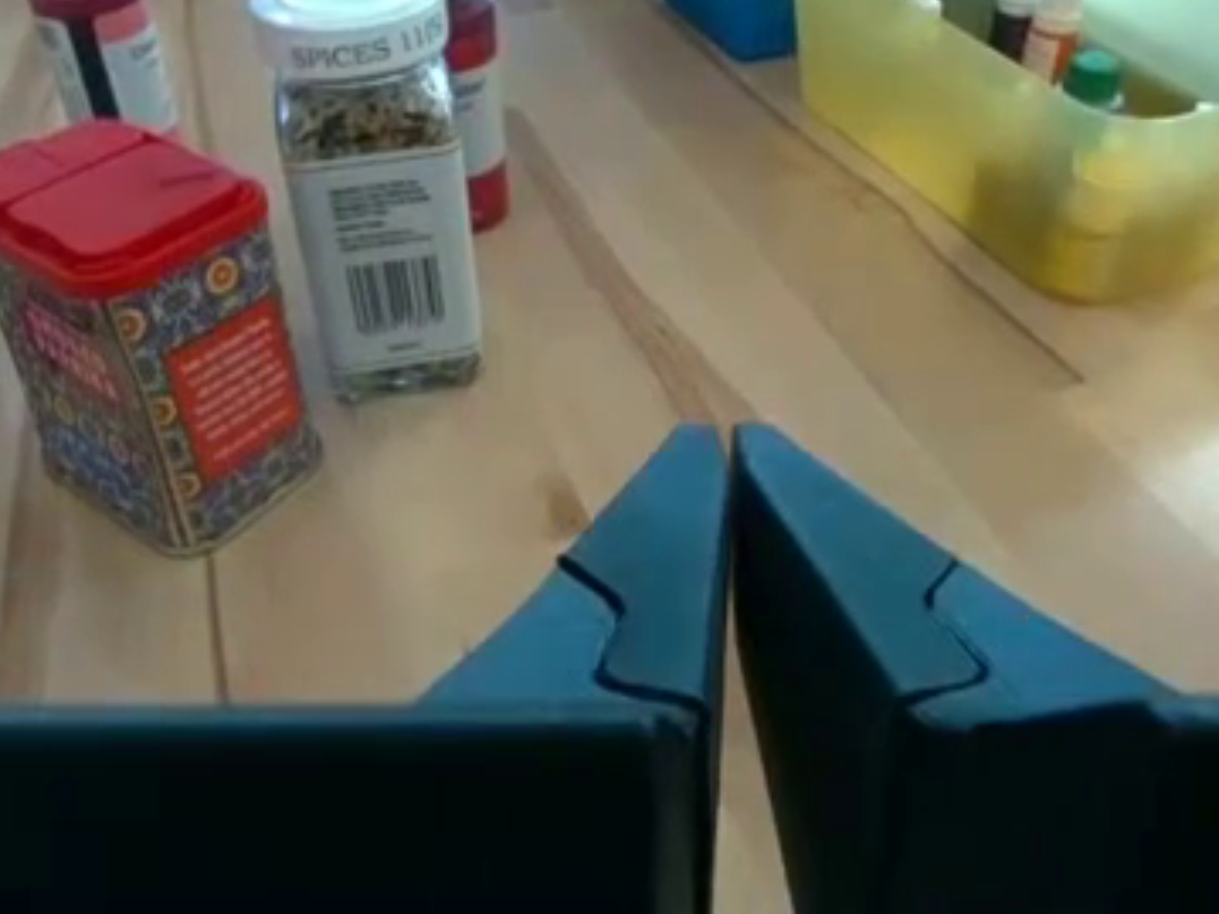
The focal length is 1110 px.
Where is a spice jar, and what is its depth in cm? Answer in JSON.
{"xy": [368, 185], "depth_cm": 26.2}
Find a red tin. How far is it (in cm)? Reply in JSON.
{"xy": [130, 372], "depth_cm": 22.5}
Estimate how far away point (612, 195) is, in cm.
39.0
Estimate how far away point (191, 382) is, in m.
0.236
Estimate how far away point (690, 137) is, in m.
0.422
